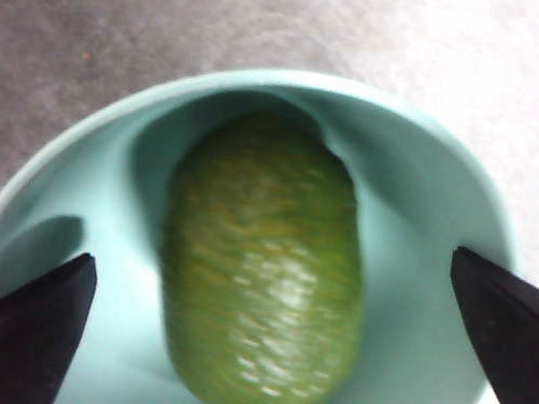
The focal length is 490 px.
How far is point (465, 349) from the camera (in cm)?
12.4
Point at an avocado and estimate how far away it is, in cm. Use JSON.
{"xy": [263, 253], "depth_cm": 11.1}
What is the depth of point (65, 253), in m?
0.126
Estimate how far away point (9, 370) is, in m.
0.089
